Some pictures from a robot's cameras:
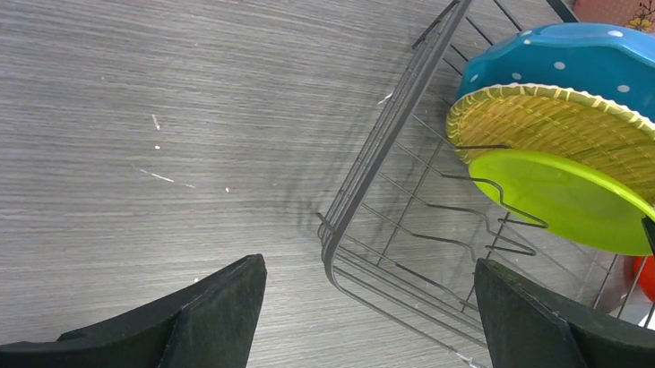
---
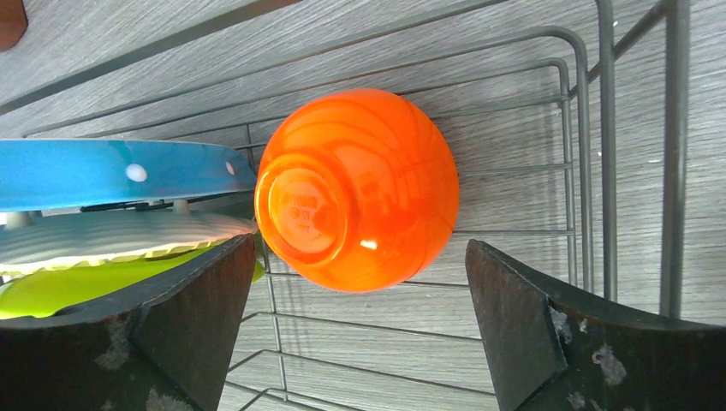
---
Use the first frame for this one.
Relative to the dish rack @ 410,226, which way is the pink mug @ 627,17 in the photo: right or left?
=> Right.
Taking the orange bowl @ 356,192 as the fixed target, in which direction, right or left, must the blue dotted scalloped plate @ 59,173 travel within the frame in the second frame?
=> Right.
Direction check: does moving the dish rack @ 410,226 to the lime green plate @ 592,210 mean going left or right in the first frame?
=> Right.
